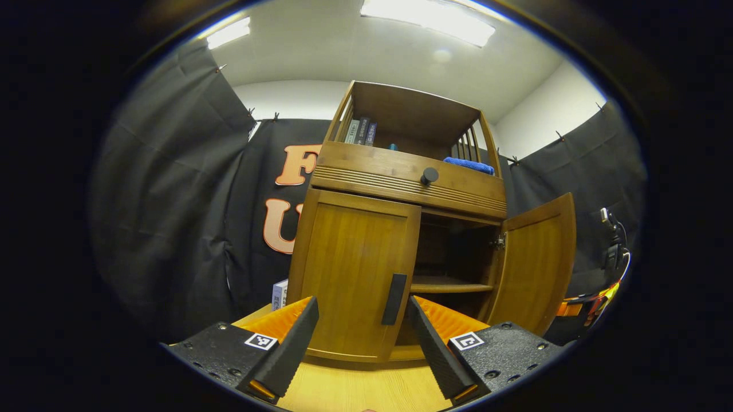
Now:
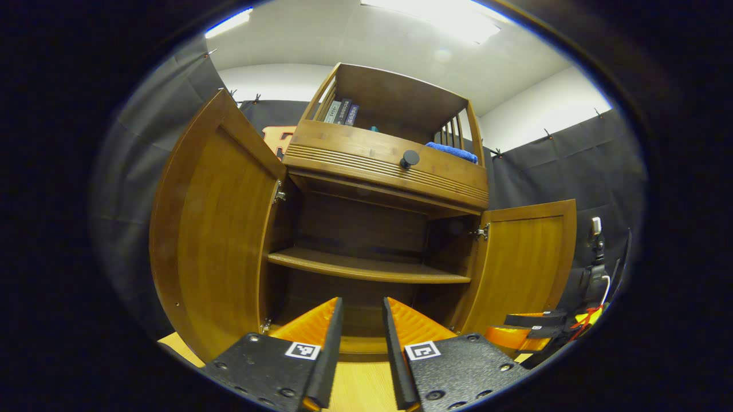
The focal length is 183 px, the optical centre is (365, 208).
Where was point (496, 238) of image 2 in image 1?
[511, 245]
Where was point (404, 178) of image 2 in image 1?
[425, 195]
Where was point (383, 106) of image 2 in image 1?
[399, 122]
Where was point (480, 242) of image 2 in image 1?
[499, 252]
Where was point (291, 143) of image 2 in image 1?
[317, 165]
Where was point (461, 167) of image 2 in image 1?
[479, 180]
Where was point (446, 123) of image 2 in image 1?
[462, 135]
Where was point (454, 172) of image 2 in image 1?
[472, 185]
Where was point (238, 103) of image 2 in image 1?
[257, 121]
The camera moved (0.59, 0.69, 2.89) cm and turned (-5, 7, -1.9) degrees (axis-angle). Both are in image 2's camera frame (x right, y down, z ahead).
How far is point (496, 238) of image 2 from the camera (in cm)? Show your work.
In image 1: (511, 245)
Lens distortion: too large to triangulate
Estimated depth ≈ 38.1 cm
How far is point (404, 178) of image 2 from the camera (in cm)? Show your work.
In image 1: (425, 195)
Lens distortion: small
Without the rotation = (425, 195) rotated by (5, -7, 1.9) degrees = (402, 181)
Disparity in y = 181 − 178 = 3 px, too small to triangulate
Estimated depth ≈ 42.1 cm
